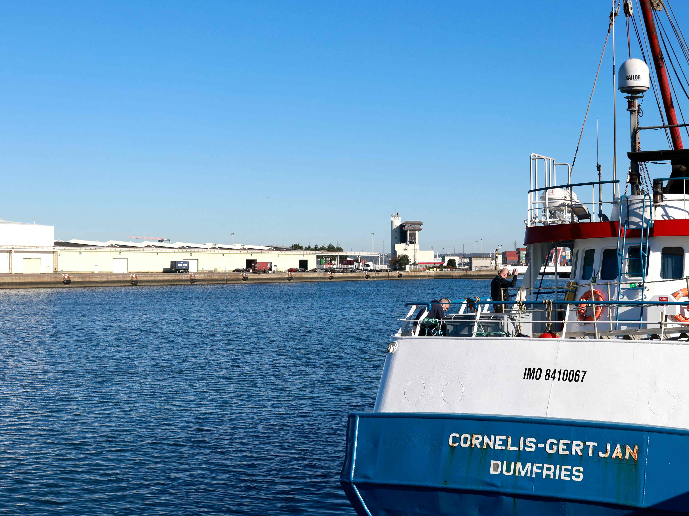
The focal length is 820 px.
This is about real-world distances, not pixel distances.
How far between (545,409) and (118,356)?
34.3 m

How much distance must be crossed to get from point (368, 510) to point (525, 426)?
97.6 inches

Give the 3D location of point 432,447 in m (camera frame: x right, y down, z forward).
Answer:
(1.15, 2.46, 10.67)

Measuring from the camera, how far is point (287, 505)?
54.9 feet

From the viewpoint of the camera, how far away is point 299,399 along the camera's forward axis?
2868 centimetres

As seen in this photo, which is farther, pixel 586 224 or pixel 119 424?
pixel 119 424

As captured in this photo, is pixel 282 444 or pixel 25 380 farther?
pixel 25 380

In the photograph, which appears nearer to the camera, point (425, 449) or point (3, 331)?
point (425, 449)

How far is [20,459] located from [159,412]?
618cm

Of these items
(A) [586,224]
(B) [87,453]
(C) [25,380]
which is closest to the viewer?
(A) [586,224]

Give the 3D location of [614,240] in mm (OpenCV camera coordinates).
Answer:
(4581, -287, 13670)

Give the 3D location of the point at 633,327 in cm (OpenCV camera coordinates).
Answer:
(454, 110, 1265)

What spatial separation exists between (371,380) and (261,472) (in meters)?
13.7

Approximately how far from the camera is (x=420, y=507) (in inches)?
423

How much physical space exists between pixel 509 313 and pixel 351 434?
3229 mm

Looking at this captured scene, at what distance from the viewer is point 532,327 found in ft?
43.8

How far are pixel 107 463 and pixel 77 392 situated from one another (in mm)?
11128

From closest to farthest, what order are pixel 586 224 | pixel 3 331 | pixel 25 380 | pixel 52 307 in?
pixel 586 224 → pixel 25 380 → pixel 3 331 → pixel 52 307

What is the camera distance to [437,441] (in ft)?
35.0

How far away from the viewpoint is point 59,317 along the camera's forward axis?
222ft

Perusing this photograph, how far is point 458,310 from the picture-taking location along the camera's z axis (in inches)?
658

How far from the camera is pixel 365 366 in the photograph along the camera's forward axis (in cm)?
3686

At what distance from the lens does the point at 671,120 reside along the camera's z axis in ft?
89.1
